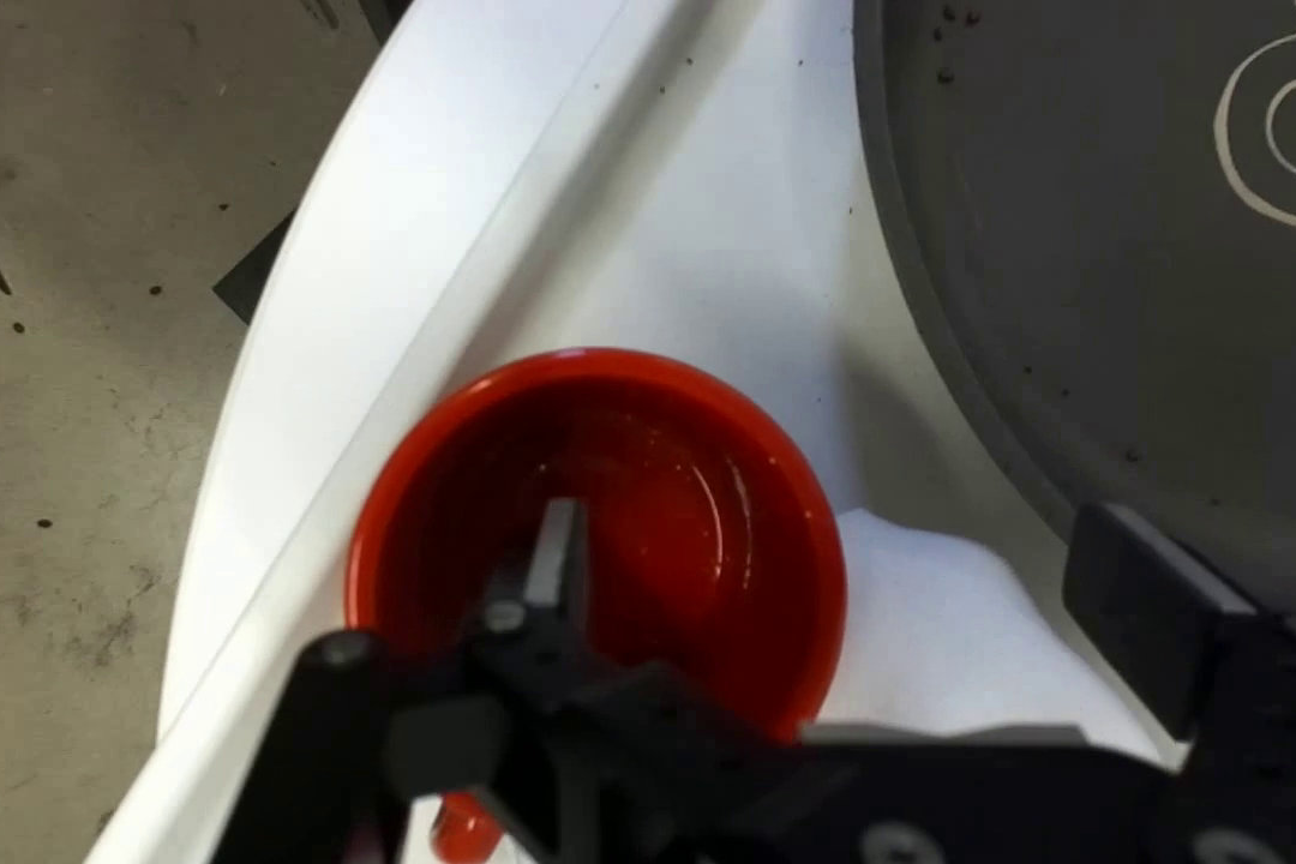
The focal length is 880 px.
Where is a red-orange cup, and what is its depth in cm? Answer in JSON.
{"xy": [606, 427], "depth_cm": 20.9}
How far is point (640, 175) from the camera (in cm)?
24.4
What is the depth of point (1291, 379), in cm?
25.4
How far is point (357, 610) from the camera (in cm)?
15.6
